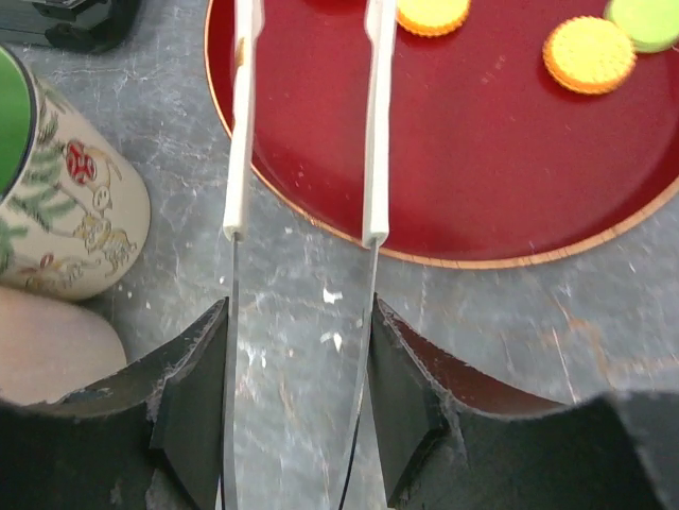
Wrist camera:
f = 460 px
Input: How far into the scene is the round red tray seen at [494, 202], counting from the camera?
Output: 270 mm or so.
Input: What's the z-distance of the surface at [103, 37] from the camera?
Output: It's roughly 284 mm from the lens.
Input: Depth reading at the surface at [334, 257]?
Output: 266 mm.
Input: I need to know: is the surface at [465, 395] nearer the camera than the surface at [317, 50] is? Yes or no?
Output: yes
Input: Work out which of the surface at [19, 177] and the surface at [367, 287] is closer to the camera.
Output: The nearer one is the surface at [19, 177].
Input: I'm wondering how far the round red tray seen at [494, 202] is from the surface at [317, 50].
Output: Roughly 148 mm.
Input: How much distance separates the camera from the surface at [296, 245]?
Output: It's 268 mm away.
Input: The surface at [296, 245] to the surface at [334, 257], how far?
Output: Around 23 mm, point to point.
